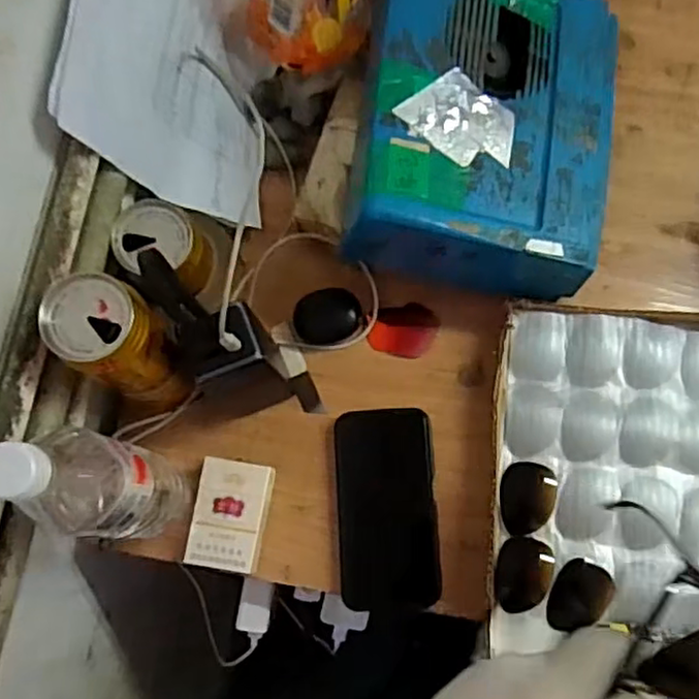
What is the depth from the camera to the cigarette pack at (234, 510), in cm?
58.4
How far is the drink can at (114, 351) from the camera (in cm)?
50.7
